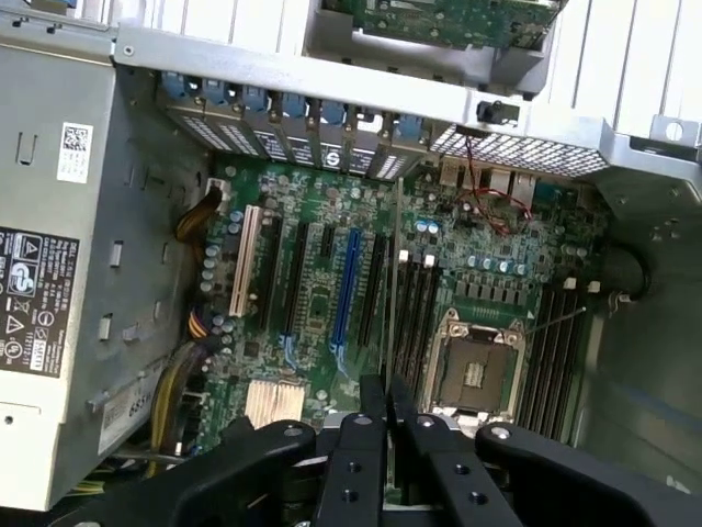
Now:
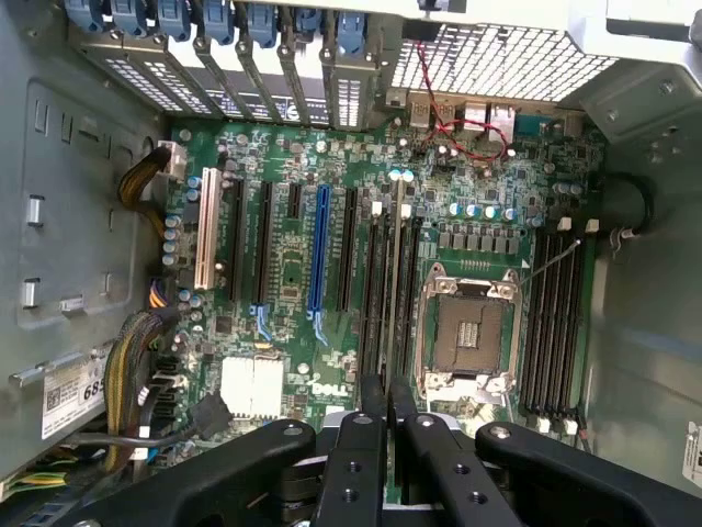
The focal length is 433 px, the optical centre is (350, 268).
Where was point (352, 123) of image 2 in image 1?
[388, 177]
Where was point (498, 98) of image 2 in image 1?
[522, 169]
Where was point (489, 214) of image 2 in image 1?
[503, 268]
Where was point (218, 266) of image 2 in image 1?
[253, 296]
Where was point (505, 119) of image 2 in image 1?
[526, 187]
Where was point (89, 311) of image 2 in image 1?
[141, 337]
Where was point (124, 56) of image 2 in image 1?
[201, 117]
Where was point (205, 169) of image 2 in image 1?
[248, 206]
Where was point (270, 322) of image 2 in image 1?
[295, 350]
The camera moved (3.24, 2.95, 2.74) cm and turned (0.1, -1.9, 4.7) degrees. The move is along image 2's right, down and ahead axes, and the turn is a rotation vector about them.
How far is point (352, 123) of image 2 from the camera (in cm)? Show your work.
Match in image 1: (388, 177)
Lens distortion: small
Without the rotation = (388, 177) rotated by (-0.1, 1.9, -4.7) degrees = (395, 174)
Parallax in y = 174 − 123 = 51 px
Pixels from centre = 174 − 268 = -94 px
Depth = (focal length × move down − pixels from centre × move ahead) / parallax = (433 × 2.95 − (-94) × 2.74) / 51 = (1277.35 − (-257.56)) / 51 = 1534.91 / 51 = 30.1 cm
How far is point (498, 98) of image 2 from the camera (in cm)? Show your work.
Match in image 1: (522, 169)
Lens distortion: small
Without the rotation = (522, 169) rotated by (-0.1, 1.9, -4.7) degrees = (530, 154)
Parallax in y = 154 − 98 = 56 px
Pixels from centre = 154 − 268 = -114 px
Depth = (focal length × move down − pixels from centre × move ahead) / parallax = (433 × 2.95 − (-114) × 2.74) / 56 = (1277.35 − (-312.36)) / 56 = 1589.71 / 56 = 28.4 cm
